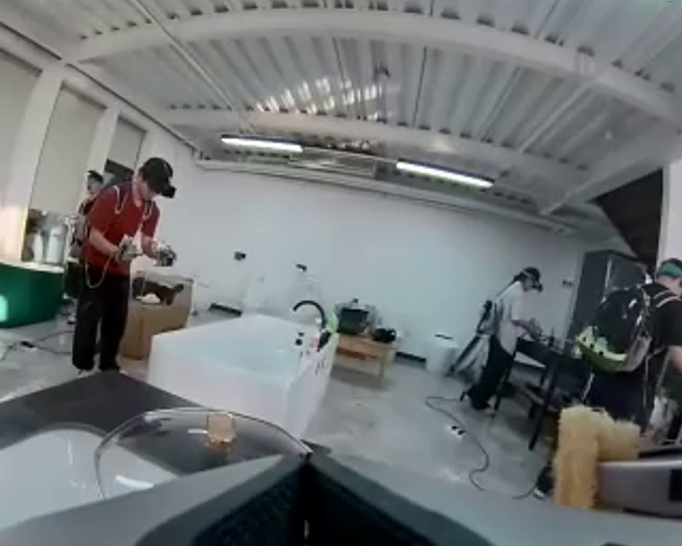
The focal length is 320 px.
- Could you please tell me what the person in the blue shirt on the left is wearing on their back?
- The person on the left wearing a backpack is in a red shirt, not a blue one.
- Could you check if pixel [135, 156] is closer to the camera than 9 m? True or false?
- True
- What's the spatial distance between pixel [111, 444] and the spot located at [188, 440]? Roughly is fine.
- 0.1 m
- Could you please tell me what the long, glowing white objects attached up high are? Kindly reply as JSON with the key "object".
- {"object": "ceiling lights"}
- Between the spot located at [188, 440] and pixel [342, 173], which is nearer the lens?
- The spot located at [188, 440]
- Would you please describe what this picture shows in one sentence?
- Several people wearing headgear and backpacks are standing and working in a white-walled room with a corrugated ceiling, a white tub in the middle, and a straw-coloured bristly object in the foreground.
